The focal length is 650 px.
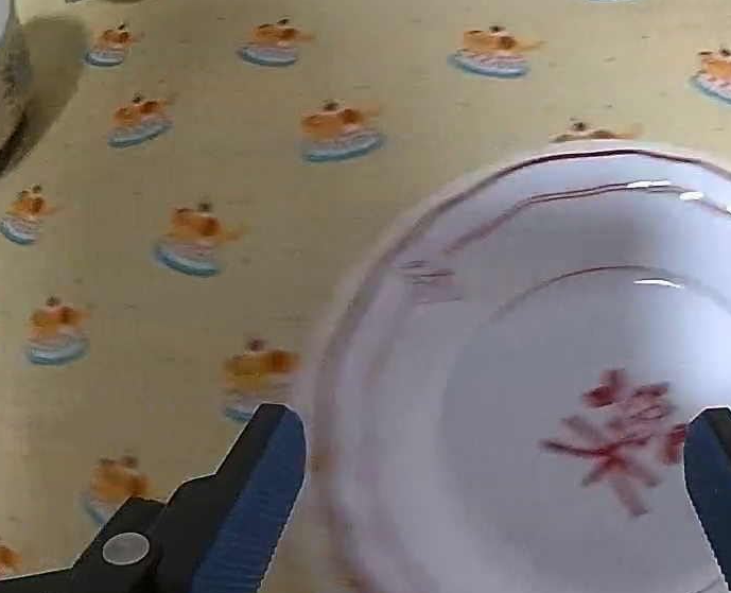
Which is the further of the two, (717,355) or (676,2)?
(676,2)

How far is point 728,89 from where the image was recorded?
257mm

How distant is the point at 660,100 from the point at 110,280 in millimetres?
265

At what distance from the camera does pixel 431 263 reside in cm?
20.2

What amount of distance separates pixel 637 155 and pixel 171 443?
0.677 ft

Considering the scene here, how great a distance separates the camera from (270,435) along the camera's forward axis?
109 mm

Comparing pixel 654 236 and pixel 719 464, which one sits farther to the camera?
pixel 654 236

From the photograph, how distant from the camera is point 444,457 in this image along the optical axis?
19.8 centimetres

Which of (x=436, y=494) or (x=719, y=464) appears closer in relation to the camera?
(x=719, y=464)

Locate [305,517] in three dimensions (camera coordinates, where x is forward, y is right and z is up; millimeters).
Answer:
(190, -20, -66)

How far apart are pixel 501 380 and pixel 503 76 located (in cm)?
15.2

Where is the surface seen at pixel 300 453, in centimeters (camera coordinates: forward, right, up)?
(12.1, -1.3, -2.9)

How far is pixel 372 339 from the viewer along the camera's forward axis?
7.75 inches

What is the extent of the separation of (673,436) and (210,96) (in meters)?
0.267

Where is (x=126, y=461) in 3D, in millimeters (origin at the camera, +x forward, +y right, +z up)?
(255, -101, -69)

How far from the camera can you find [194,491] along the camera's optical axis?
9.5 cm

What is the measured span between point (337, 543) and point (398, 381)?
0.052 m

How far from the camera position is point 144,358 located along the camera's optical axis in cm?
27.1

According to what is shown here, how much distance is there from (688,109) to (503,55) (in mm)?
91

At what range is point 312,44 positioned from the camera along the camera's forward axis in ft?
1.049

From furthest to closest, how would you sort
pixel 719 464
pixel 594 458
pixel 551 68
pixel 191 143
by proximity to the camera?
1. pixel 191 143
2. pixel 551 68
3. pixel 594 458
4. pixel 719 464

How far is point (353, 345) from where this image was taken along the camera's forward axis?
19.6cm

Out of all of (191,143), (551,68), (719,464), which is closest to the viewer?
(719,464)
